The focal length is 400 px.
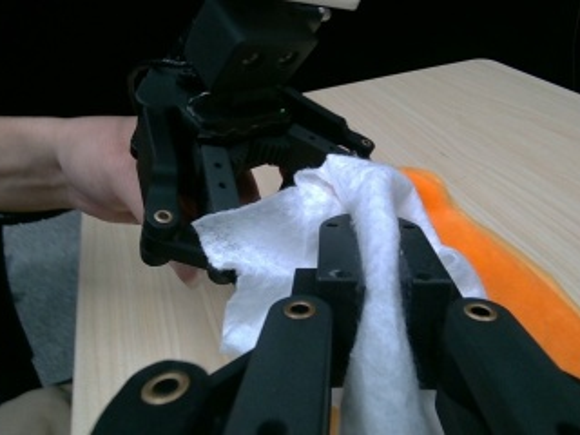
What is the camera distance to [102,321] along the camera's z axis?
0.269 m

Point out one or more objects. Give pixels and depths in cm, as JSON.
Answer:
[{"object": "wipe", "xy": [307, 225], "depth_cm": 11.7}, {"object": "orange cloth", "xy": [504, 272], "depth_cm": 26.1}]

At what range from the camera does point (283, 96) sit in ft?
0.649

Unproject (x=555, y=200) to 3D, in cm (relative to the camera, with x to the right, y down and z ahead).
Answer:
(23.1, -1.5, 32.2)

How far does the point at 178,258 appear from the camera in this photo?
0.435 feet

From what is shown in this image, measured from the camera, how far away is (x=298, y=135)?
18.5cm

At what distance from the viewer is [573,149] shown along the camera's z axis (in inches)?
15.03

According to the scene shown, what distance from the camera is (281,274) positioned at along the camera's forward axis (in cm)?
10.3

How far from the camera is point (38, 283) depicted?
1246 millimetres

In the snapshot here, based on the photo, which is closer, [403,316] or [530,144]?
[403,316]

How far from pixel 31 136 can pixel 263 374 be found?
245mm

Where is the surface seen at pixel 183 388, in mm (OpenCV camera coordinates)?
(-14, 23, 55)

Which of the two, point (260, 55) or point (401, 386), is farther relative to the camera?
point (260, 55)

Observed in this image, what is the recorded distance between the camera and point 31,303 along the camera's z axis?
118.4 cm

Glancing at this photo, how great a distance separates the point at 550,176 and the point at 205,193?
343mm

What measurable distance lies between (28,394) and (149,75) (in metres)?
0.315

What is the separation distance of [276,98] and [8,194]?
18.7 centimetres

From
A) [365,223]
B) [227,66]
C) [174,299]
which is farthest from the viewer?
[174,299]
